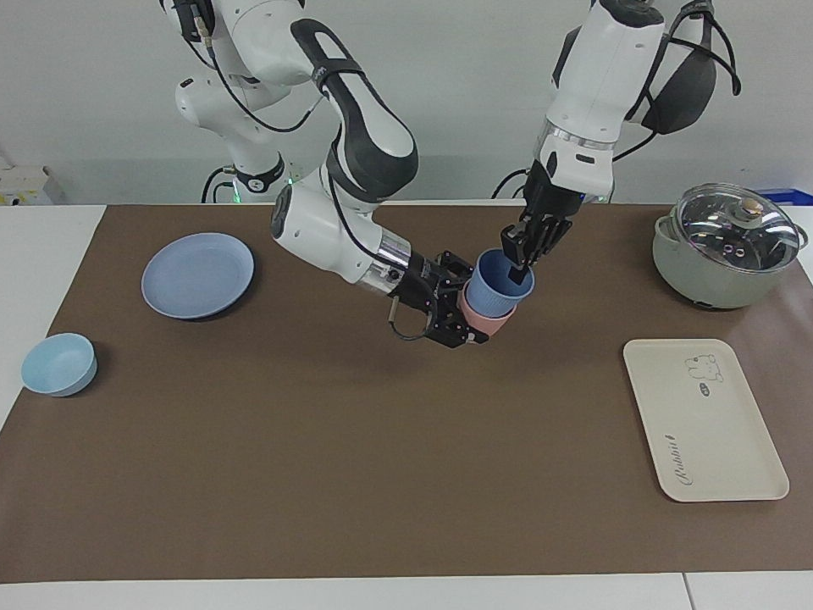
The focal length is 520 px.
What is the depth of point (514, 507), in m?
0.846
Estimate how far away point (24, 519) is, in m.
0.818
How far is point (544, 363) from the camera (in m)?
1.001
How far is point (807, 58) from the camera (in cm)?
165.7
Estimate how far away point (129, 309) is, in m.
1.054
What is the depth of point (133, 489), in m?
0.849
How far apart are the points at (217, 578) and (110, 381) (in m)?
0.420
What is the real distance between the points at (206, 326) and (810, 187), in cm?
233.5
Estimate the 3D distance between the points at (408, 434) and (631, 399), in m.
0.414
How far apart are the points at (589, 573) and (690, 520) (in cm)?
19.3
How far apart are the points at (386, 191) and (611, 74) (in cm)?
28.8
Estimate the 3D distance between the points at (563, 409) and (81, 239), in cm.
109.3
